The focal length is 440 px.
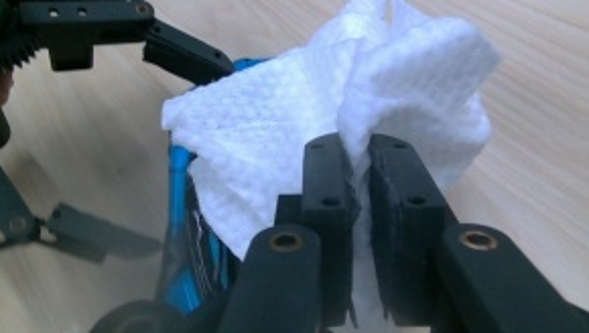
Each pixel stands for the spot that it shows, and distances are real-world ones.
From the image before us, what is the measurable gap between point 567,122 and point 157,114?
20.2cm

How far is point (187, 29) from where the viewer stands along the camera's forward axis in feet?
0.91

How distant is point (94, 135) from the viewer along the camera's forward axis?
10.04 inches

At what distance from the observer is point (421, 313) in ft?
0.24

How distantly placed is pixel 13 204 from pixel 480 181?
17.1cm

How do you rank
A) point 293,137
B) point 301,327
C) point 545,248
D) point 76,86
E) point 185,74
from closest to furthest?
point 301,327 < point 293,137 < point 545,248 < point 185,74 < point 76,86

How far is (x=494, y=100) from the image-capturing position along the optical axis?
191 mm

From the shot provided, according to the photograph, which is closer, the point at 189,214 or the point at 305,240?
the point at 305,240

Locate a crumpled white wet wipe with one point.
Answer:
(344, 116)

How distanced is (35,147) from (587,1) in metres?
0.31

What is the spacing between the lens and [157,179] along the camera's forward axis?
8.91 inches

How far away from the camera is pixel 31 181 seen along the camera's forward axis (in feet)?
0.83

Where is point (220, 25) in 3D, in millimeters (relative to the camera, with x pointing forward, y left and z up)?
(268, 45, 86)

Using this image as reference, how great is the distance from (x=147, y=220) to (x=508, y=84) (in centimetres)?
18.0

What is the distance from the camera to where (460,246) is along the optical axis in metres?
0.06

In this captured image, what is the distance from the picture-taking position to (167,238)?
17.8 centimetres

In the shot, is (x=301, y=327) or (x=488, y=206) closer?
(x=301, y=327)

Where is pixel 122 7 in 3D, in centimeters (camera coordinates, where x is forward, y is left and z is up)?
(18.6, 7.2, 6.7)
